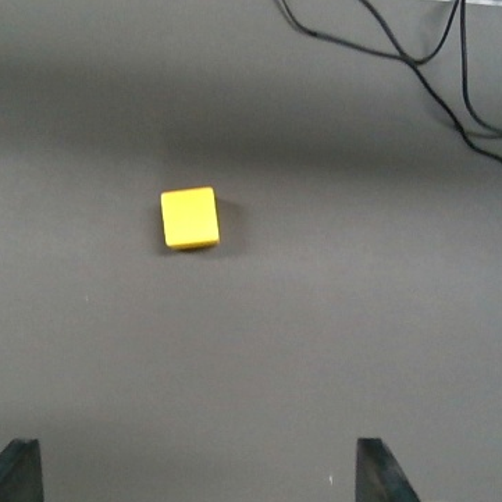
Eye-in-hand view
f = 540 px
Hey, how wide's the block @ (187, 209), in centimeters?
5.0 centimeters

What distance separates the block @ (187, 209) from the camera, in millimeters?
507 millimeters

